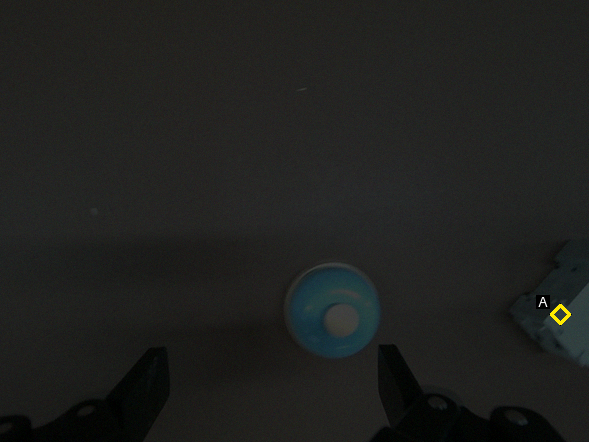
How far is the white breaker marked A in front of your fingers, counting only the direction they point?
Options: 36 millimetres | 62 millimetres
62 millimetres
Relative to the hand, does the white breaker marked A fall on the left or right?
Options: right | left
right
